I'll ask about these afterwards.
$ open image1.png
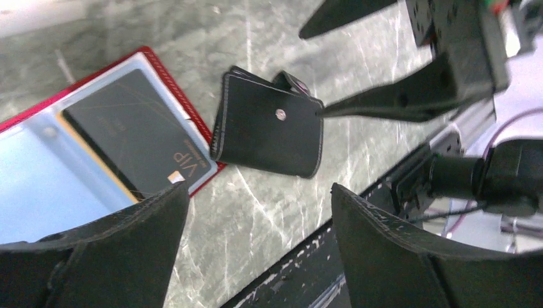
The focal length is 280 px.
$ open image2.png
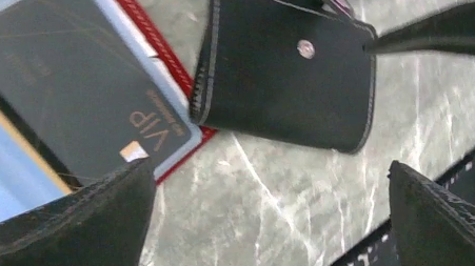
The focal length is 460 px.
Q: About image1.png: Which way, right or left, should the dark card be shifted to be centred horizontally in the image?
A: right
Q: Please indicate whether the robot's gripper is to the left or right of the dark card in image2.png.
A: right
